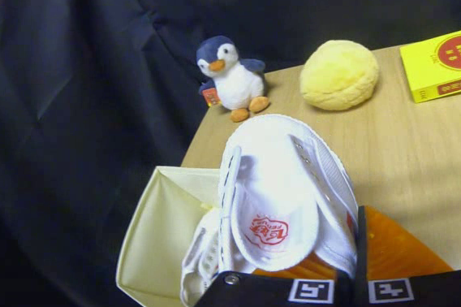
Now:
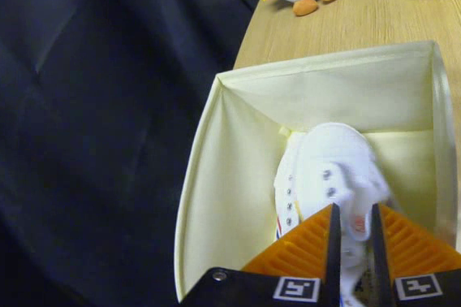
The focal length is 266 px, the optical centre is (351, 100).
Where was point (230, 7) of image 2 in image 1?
[196, 97]
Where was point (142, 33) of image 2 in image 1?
[123, 106]
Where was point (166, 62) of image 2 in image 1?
[140, 135]
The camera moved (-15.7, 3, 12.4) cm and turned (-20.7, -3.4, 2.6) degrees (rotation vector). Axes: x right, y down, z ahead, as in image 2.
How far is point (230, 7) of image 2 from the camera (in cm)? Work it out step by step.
In image 1: (196, 97)
Lens distortion: too large to triangulate
Depth: about 75.0 cm
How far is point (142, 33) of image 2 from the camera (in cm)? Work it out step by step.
In image 1: (123, 106)
Lens distortion: too large to triangulate
Depth: about 57.3 cm
